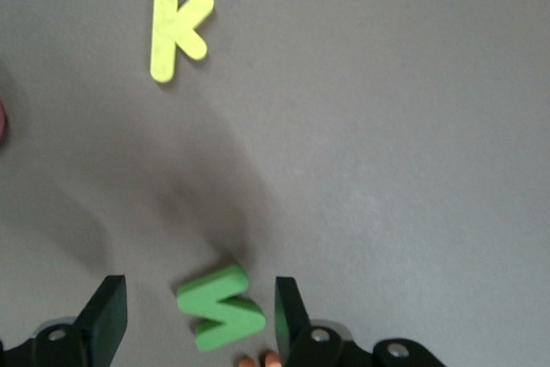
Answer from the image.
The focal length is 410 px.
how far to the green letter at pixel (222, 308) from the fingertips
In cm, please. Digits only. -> 1.2
